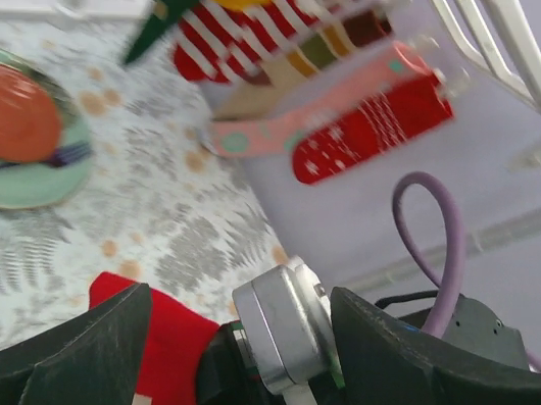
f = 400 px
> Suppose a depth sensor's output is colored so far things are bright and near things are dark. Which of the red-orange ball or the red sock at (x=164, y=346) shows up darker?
the red sock
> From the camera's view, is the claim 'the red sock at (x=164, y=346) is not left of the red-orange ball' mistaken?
no
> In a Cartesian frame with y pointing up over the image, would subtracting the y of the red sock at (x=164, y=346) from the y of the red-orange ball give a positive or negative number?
positive
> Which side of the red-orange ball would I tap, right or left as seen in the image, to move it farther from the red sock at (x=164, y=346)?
right
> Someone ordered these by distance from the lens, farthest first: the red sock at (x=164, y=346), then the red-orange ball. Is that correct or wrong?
wrong
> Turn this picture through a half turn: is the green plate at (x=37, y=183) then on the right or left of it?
right
